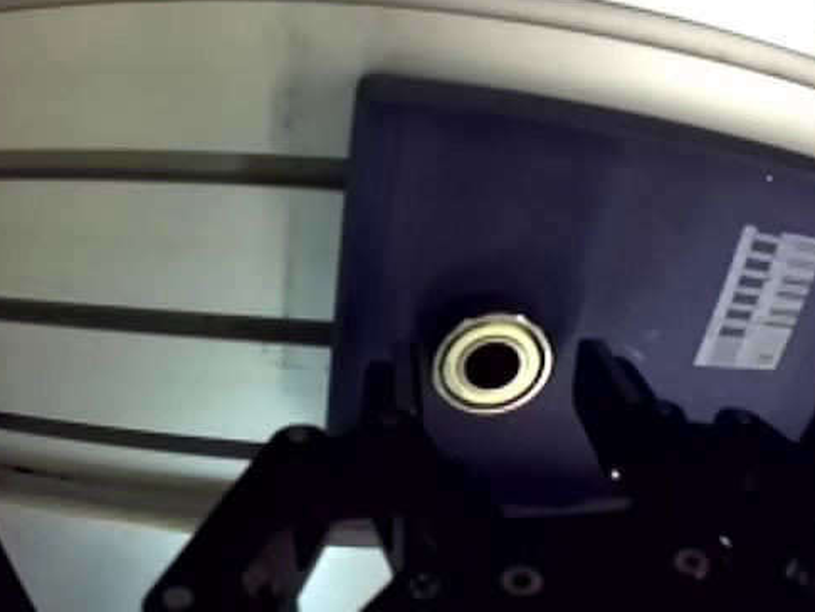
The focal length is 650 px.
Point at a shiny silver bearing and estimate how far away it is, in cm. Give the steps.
Pixel: (494, 358)
Edge pixels: (432, 363), (552, 363)
Span in pixels = 552 - 432 = 120 px
Real span ≈ 3.4 cm
Distance from the camera = focal length · real span / span in pixels = 650 · 3.4 / 120 = 18.4 cm
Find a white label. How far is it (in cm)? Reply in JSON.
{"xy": [777, 259], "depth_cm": 17.5}
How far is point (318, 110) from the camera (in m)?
0.16
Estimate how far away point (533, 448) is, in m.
0.21
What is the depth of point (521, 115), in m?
0.14
